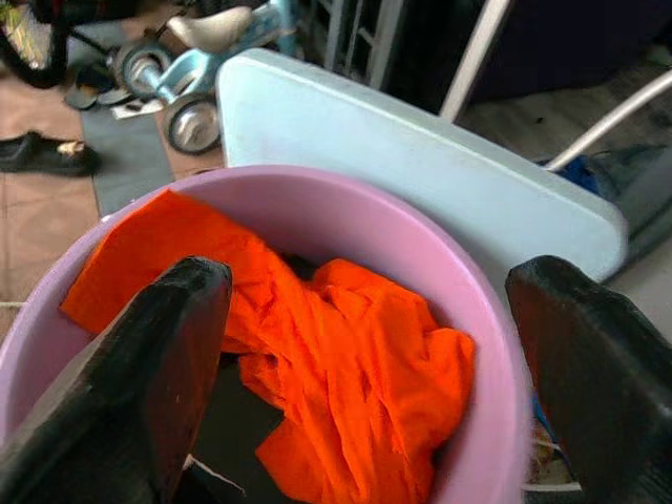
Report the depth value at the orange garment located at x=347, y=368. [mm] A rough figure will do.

The orange garment located at x=347, y=368 sits about 308 mm away.

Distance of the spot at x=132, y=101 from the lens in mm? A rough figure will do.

I'd estimate 1138 mm.

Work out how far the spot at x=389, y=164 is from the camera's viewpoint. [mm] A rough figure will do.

Around 339 mm.

